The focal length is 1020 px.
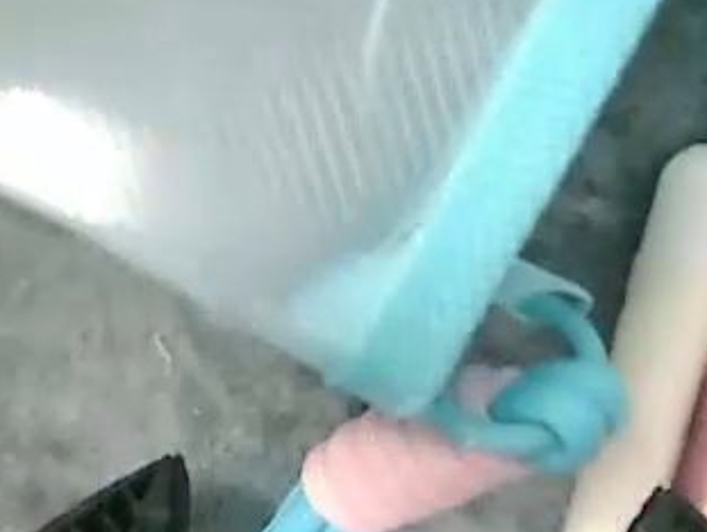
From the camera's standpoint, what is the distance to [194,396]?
0.477 ft

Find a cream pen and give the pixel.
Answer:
[617, 514]

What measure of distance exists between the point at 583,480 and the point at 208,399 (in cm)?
5.4

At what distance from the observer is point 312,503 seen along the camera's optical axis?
0.468 feet

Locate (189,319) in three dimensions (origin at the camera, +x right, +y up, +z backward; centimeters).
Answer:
(-2.3, -0.7, -14.3)

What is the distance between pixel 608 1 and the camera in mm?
114

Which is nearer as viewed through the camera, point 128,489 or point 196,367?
point 128,489

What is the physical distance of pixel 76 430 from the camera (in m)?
0.15

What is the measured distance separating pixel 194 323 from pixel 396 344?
0.04 m

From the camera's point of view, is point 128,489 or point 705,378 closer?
point 128,489

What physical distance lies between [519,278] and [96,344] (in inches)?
2.34

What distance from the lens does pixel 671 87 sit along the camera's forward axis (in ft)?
0.45

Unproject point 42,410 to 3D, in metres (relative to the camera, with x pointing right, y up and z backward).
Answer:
(-0.045, -0.021, -0.145)

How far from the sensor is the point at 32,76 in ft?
0.43

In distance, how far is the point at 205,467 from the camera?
148mm

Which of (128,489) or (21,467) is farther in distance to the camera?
(21,467)

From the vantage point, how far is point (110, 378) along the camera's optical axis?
5.68 inches

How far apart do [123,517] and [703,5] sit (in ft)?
0.31
